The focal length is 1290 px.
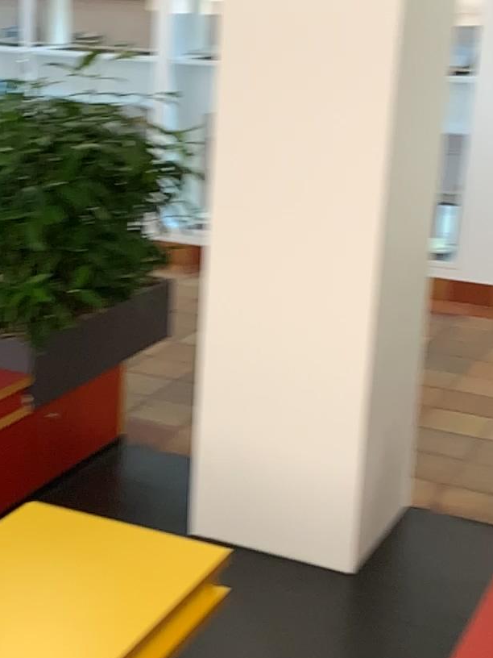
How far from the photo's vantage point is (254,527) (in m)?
3.76

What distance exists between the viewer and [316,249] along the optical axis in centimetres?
347

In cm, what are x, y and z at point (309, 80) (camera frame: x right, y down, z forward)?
(16, -65, 338)

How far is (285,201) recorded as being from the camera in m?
3.47

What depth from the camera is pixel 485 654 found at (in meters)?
2.40

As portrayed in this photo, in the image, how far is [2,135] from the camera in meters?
3.81

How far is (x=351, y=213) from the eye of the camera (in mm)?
3403

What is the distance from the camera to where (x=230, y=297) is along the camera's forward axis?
3.63 metres

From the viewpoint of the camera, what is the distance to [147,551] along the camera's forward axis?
270 cm

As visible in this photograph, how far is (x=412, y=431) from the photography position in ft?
16.0
